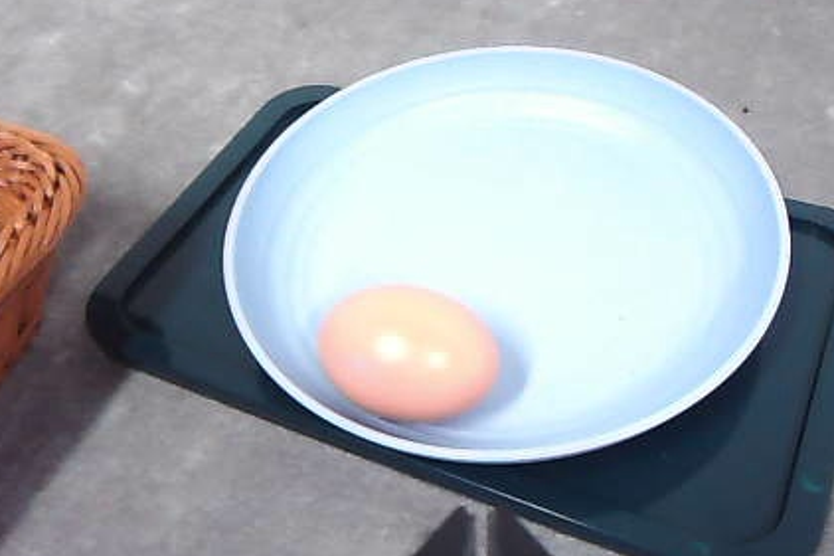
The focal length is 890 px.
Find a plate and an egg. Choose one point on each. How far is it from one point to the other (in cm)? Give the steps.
Plate: pixel (564, 190), depth ≈ 35.9 cm
Egg: pixel (410, 355), depth ≈ 27.1 cm
Gap in the image plane ≈ 8.3 cm
Depth gap = 35.9 - 27.1 = 8.8 cm
Distance = sqrt(gap in the image plane^2 + depth gap^2) = sqrt(8.3^2 + 8.8^2) = 12.1 cm
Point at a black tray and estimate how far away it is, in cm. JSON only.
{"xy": [718, 497], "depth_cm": 27.6}
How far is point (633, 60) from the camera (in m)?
0.431
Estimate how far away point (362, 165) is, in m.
0.367
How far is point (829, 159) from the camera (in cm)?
38.0
